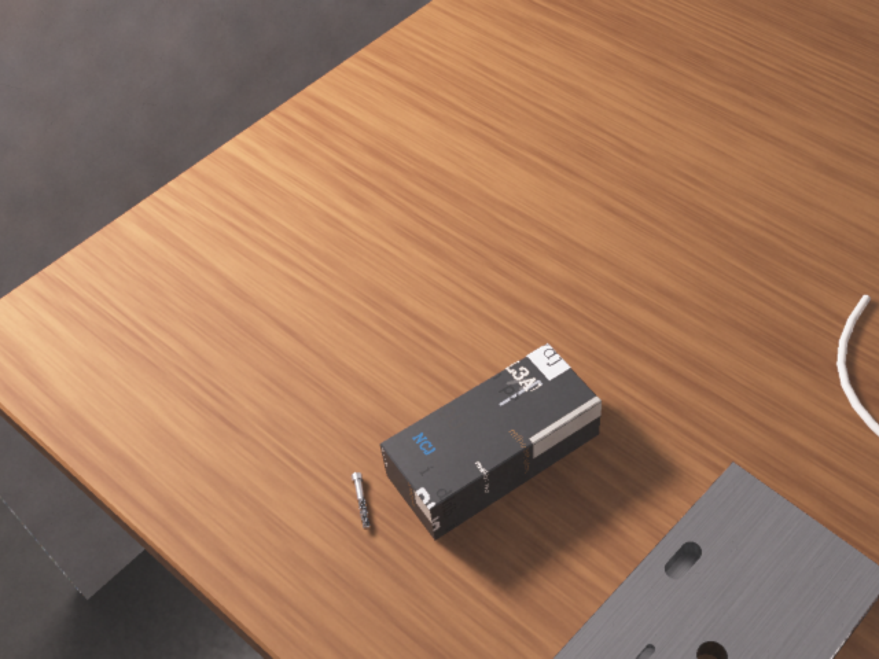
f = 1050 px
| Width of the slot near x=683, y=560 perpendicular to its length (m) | 0.011 m |
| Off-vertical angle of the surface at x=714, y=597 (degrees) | 90 degrees |
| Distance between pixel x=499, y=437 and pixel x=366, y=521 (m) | 0.085 m |
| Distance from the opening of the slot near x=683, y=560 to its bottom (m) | 0.014 m |
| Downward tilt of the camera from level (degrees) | 52 degrees |
